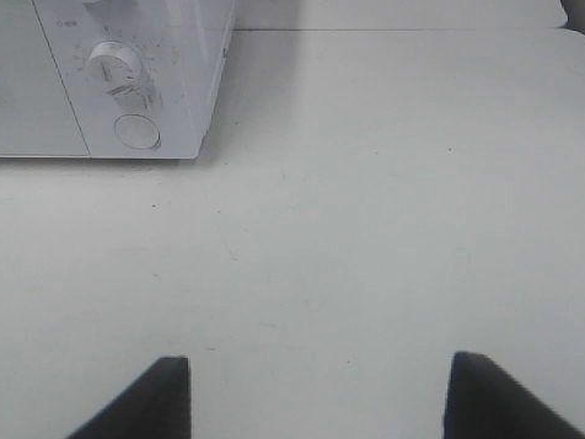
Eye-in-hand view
the round button at (137, 130) width estimate = 1.4 inches
